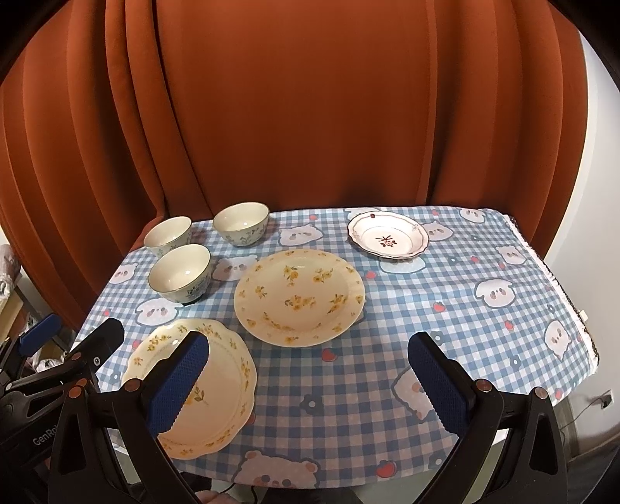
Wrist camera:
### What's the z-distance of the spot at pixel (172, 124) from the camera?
about 40.8 cm

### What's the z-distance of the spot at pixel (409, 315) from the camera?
about 35.2 cm

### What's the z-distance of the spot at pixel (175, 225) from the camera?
about 50.8 cm

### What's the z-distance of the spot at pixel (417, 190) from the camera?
about 56.1 cm

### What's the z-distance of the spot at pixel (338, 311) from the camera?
about 33.9 cm

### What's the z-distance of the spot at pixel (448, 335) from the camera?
about 31.4 cm

